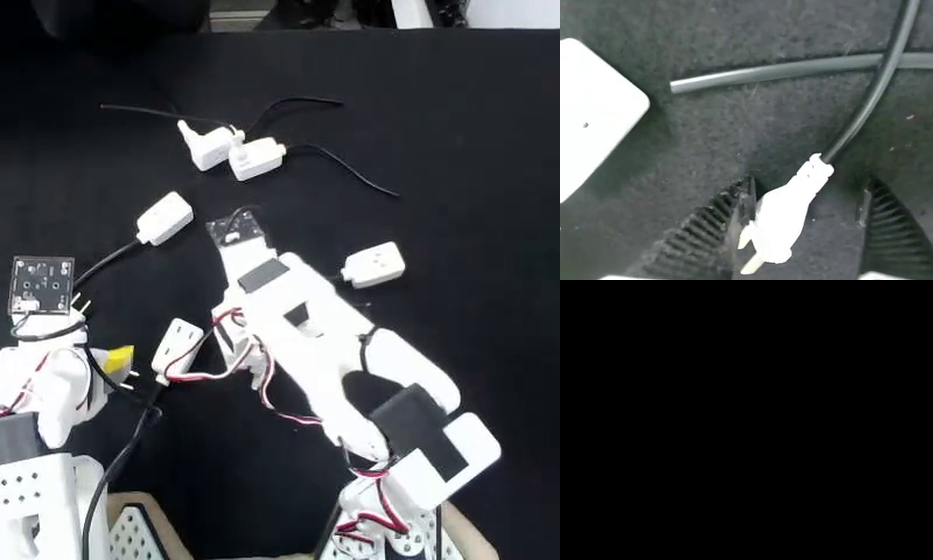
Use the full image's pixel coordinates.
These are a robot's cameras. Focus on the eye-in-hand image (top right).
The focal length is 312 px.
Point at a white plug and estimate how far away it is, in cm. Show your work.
Pixel: (782, 217)
Edge pixels: (758, 202), (803, 225)
Size in the image = √((803 − 758)² + (225 − 202)²) = 51 px
Actual size ≈ 1.9 cm
Depth = focal length × actual size ÷ size in the image = 312 × 1.9 ÷ 51 = 11.6 cm
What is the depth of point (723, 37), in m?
0.093
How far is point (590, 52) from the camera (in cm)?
9.4
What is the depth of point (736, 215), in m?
0.106
